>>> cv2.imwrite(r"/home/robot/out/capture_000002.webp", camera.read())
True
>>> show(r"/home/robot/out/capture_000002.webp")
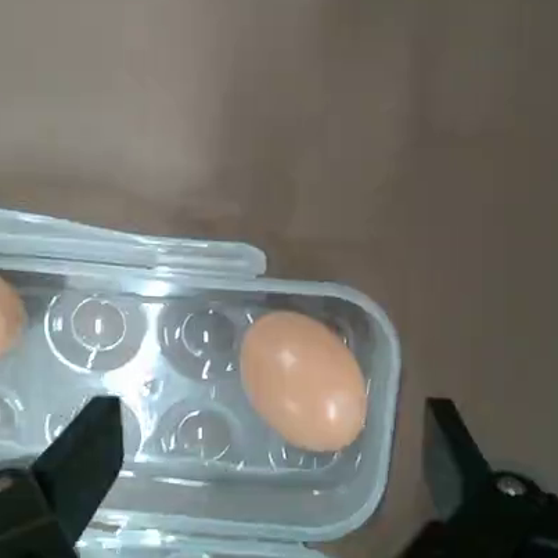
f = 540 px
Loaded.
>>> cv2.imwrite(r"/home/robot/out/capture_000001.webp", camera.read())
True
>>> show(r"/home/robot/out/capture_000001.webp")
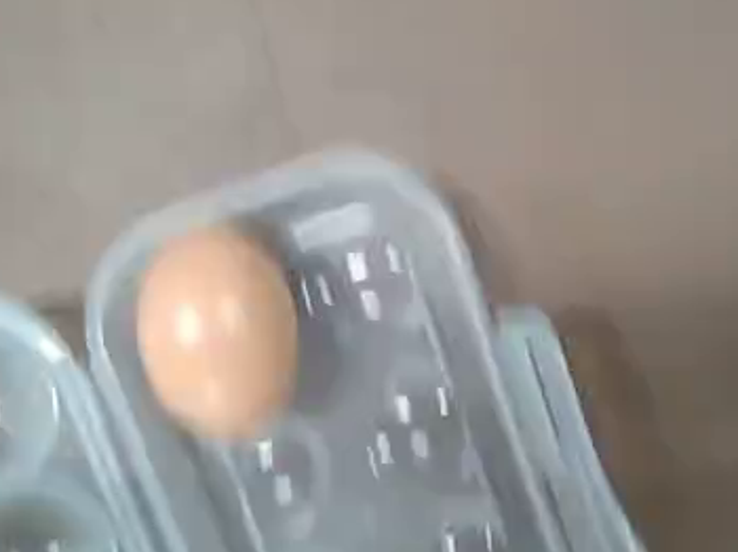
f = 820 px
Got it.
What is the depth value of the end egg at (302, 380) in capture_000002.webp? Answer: 19.3 centimetres.
